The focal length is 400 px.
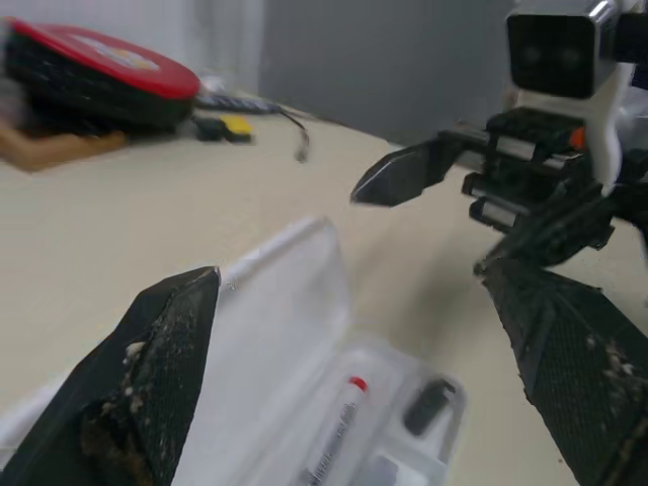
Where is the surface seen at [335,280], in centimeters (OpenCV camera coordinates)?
(0.8, 2.4, 27.0)

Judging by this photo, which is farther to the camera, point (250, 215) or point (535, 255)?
point (250, 215)

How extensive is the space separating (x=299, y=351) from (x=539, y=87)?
0.609ft

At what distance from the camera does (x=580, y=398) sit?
0.067 meters

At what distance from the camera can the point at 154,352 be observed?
0.065m

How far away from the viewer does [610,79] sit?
0.167 m

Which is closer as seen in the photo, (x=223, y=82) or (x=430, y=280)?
(x=430, y=280)

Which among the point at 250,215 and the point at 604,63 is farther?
the point at 250,215

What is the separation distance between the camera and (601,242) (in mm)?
185

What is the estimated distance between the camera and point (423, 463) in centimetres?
22.0

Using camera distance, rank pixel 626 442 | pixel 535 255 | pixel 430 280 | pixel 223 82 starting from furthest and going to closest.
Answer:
pixel 223 82, pixel 430 280, pixel 535 255, pixel 626 442

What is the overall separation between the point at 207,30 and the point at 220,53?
0.043 m

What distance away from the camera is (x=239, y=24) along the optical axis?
87.7 cm

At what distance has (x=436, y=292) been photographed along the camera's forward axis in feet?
1.151

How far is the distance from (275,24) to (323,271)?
82.9cm

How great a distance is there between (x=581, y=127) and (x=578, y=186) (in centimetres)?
2.8

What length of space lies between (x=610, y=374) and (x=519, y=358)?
0.024 meters

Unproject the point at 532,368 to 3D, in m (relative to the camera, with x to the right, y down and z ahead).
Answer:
(0.042, 0.025, 0.080)

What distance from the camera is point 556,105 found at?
19.0cm

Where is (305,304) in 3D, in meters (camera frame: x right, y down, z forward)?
(-0.011, 0.035, 0.240)

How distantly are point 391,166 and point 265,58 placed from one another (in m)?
0.874

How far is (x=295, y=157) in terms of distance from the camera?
1.858ft

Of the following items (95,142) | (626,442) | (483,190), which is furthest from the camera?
(95,142)
